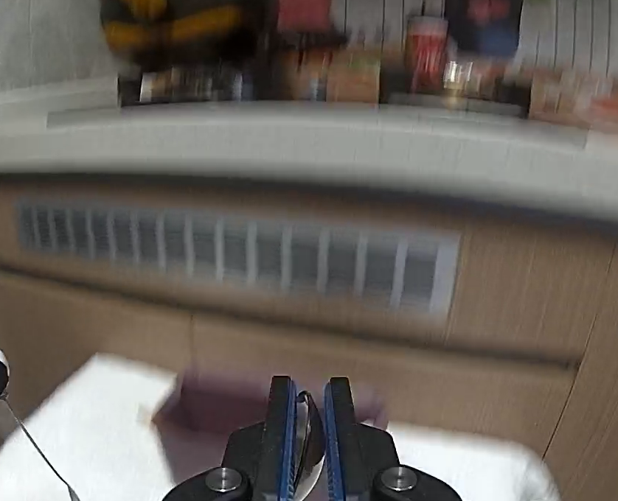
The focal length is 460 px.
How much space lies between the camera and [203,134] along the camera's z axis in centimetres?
40.8

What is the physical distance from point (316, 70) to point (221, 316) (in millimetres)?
633

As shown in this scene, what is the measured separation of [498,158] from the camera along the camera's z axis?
1.113 ft

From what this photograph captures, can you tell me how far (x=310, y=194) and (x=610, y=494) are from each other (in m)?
0.535

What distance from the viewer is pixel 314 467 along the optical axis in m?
0.117

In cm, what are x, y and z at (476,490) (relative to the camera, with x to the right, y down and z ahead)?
(16.8, 23.7, 38.5)

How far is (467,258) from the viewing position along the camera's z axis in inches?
15.76

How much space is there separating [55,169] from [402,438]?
510 millimetres

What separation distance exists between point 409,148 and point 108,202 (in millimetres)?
350

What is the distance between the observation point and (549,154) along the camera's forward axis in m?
0.324

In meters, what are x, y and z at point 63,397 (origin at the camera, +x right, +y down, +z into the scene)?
(-0.314, 0.184, 0.495)

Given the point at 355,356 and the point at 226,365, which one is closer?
the point at 355,356

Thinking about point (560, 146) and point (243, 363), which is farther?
point (243, 363)

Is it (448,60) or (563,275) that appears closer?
(563,275)

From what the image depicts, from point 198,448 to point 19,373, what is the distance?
1.955 feet

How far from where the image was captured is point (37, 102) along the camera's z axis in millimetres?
760

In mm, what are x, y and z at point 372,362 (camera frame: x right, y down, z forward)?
(67, 119, 467)

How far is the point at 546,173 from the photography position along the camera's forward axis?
330 millimetres

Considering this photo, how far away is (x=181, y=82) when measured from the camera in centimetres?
68.3

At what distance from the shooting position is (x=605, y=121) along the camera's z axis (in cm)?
77.3

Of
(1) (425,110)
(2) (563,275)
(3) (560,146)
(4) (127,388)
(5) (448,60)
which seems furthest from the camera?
(5) (448,60)

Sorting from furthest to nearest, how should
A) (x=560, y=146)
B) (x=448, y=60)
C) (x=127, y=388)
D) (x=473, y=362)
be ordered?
(x=448, y=60), (x=127, y=388), (x=473, y=362), (x=560, y=146)

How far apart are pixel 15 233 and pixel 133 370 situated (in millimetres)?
277
